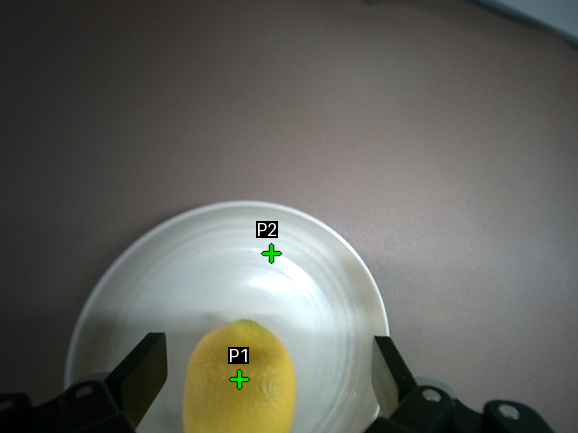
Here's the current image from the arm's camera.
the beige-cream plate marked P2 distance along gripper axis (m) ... 0.076
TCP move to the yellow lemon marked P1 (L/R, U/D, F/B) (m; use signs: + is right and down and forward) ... -0.015, +0.016, +0.004
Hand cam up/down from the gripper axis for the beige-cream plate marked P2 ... up
